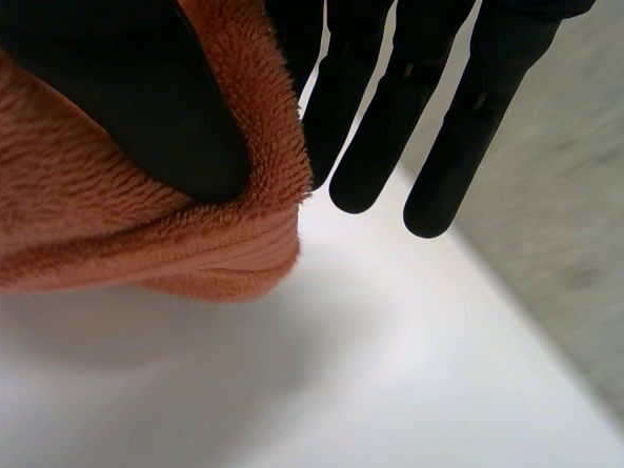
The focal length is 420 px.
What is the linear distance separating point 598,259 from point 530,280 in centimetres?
6.7

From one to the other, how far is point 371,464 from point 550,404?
24.1 cm

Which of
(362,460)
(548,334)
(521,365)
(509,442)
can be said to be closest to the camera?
(362,460)

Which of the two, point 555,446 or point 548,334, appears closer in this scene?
point 555,446

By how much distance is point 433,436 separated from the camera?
22.3cm

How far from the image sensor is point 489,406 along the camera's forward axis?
0.924ft

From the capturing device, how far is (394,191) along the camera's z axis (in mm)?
466

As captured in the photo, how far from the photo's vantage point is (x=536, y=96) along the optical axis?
17.98 inches

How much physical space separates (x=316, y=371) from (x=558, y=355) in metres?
0.363

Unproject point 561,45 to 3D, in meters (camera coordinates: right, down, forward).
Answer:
(0.266, -0.201, 0.441)

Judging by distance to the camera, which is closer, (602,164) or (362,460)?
(362,460)

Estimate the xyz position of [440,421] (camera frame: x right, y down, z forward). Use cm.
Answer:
(7.2, 10.5, 23.6)

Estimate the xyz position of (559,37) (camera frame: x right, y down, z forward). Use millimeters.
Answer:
(264, -211, 441)

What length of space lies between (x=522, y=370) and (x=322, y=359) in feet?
0.773

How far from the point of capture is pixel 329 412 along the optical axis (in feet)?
0.621

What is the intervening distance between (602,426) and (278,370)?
366 millimetres

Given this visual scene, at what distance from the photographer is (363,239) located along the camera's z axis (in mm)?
333

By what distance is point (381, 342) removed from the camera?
0.252m

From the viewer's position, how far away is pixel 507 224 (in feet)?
1.566

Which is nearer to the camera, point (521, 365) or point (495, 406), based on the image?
point (495, 406)

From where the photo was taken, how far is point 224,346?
177 millimetres

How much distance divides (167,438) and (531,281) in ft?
1.426

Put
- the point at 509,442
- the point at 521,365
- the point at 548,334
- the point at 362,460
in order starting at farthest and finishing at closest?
the point at 548,334, the point at 521,365, the point at 509,442, the point at 362,460
